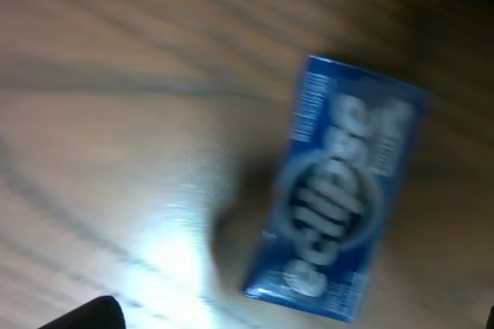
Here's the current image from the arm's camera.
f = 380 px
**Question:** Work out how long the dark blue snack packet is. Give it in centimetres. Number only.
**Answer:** 7.6

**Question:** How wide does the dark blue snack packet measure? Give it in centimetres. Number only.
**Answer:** 3.5

